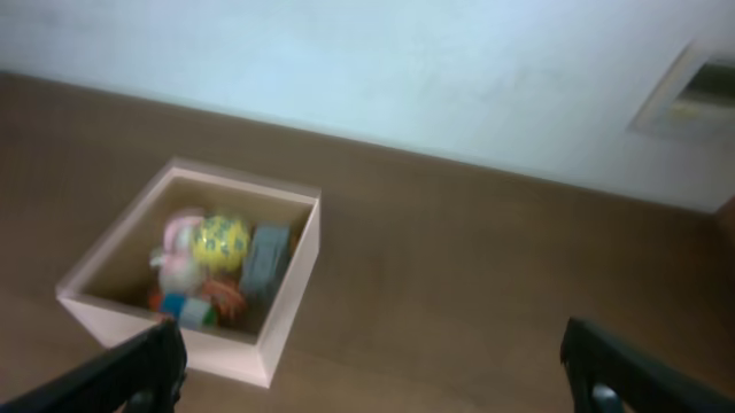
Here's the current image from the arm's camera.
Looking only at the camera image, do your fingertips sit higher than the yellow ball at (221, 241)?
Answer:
no
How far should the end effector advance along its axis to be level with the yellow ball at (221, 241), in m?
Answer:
0.28
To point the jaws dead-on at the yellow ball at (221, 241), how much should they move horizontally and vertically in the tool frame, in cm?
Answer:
left by 16; down by 13
